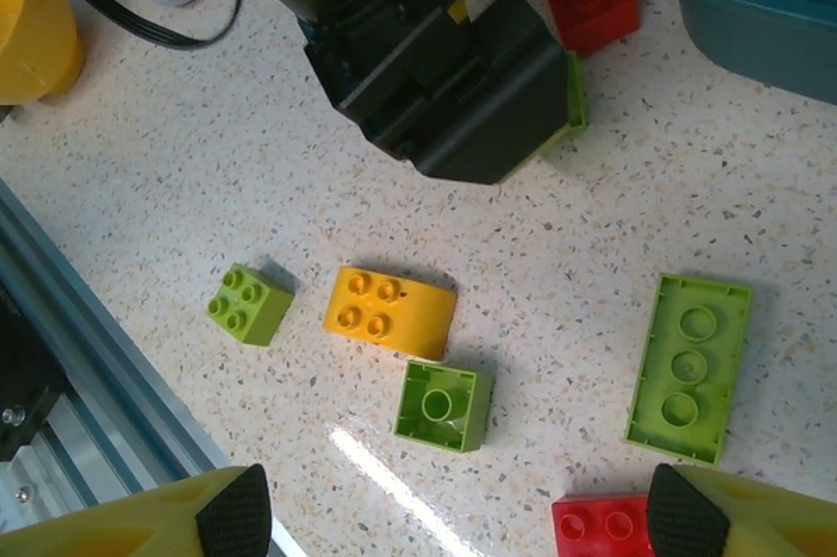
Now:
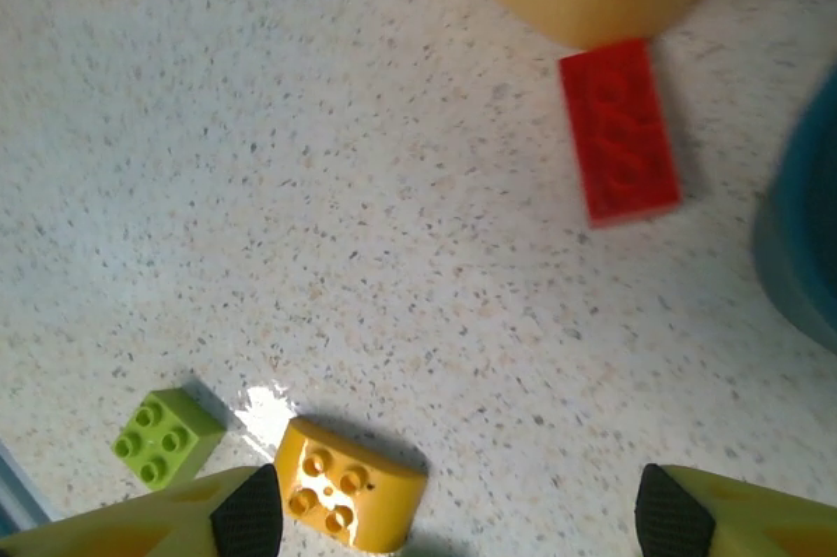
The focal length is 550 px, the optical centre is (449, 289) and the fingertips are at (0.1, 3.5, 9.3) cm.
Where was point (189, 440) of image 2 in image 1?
[263, 292]
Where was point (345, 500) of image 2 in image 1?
[383, 310]
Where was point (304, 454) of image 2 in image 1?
[348, 278]
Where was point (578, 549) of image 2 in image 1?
[597, 331]
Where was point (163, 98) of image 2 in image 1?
[242, 64]
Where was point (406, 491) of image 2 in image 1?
[436, 298]
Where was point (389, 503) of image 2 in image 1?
[422, 309]
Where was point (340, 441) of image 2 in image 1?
[380, 273]
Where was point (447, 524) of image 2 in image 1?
[477, 333]
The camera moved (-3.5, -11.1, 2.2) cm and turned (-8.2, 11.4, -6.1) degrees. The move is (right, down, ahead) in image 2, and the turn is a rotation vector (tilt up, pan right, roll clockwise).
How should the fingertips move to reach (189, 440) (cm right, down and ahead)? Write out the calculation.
Same point in image 1: (263, 292)
Lens distortion: small
Corrected for the turn = (263, 292) rotated by (8.2, -11.4, 6.1) degrees = (132, 181)
Shift in y = 181 - 440 = -259 px
Pixels from centre = 181 - 289 = -108 px
Depth = (focal length × move down - pixels from centre × move ahead) / shift = (550 × (-11.1) - (-108) × 2.2) / (-259) = (-6105 - (-237.6)) / (-259) = -5867.4 / (-259) = 22.7 cm
Right of the camera = (x - centre x) × depth / focal length = (189 - 449) × 22.7 / 550 = -10.7 cm
Down from the camera = (y - centre y) × depth / focal length = (440 - 289) × 22.7 / 550 = 6.2 cm
From the fingertips = (right, down, depth) - fingertips = (-10.7, 6.2, 22.7) - (0.1, 3.5, 9.3) = (-10.8, 2.7, 13.4) cm
Between the fingers? no
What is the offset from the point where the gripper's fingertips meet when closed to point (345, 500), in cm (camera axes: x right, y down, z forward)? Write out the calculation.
Same point in image 1: (383, 310)
Lens distortion: small
Corrected for the turn = (383, 310) rotated by (8.2, -11.4, 6.1) degrees = (269, 217)
Shift in y = 217 - 500 = -283 px
Pixels from centre = 217 - 289 = -72 px
Depth = (focal length × move down - pixels from centre × move ahead) / shift = (550 × (-11.1) - (-72) × 2.2) / (-283) = (-6105 - (-158.4)) / (-283) = -5946.6 / (-283) = 21.0 cm
Right of the camera = (x - centre x) × depth / focal length = (345 - 449) × 21.0 / 550 = -4.0 cm
Down from the camera = (y - centre y) × depth / focal length = (500 - 289) × 21.0 / 550 = 8.1 cm
From the fingertips = (right, down, depth) - fingertips = (-4.0, 8.1, 21.0) - (0.1, 3.5, 9.3) = (-4.1, 4.6, 11.7) cm
Between the fingers? no
